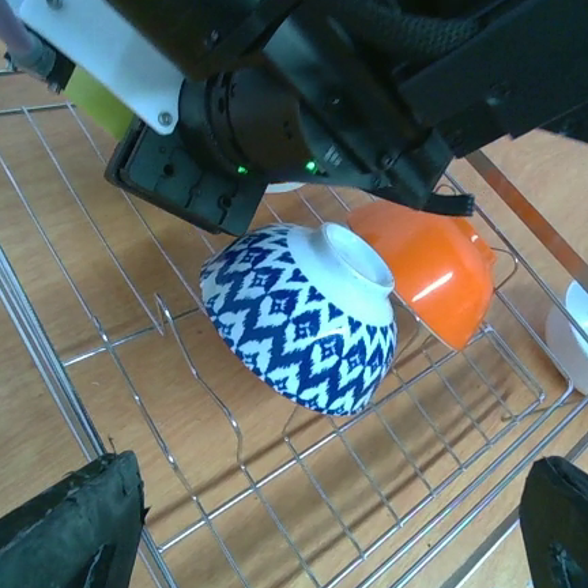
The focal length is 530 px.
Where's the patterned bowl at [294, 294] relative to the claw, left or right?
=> left
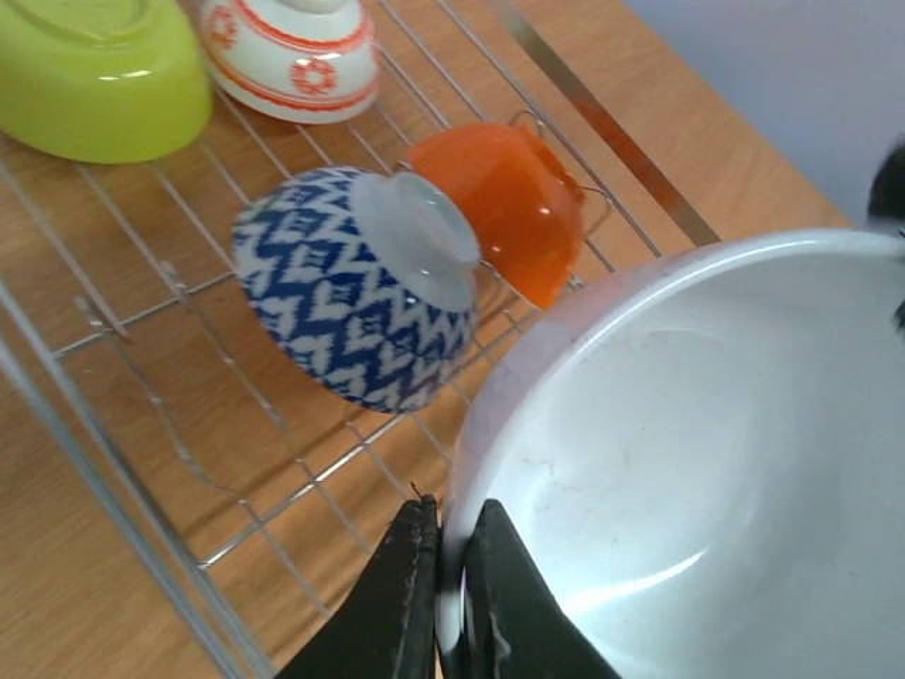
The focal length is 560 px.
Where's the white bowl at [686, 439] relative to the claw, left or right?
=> right
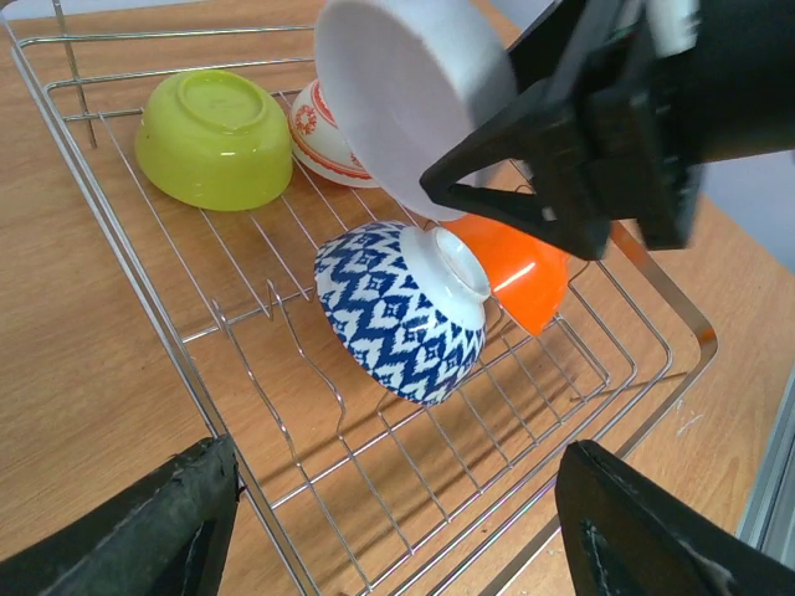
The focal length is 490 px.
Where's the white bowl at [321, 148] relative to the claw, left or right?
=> left
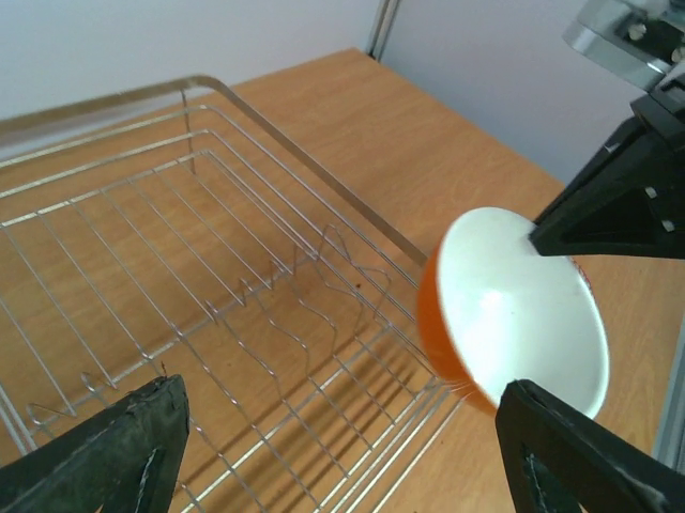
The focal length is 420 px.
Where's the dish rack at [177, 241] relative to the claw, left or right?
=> left
